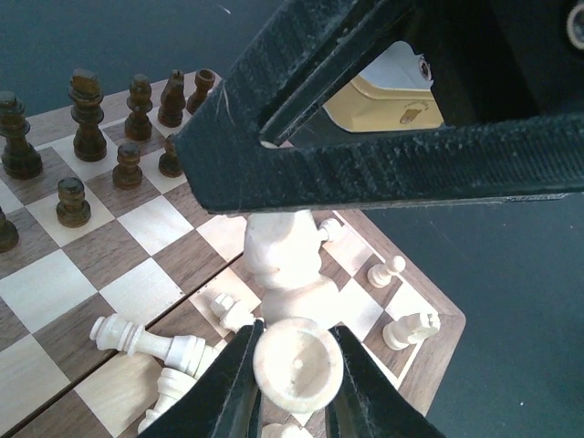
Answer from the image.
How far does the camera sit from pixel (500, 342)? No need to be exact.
approximately 30 cm
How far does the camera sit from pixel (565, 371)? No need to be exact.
approximately 31 cm
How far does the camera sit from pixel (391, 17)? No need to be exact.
approximately 8 cm
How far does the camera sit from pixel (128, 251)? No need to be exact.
approximately 19 cm
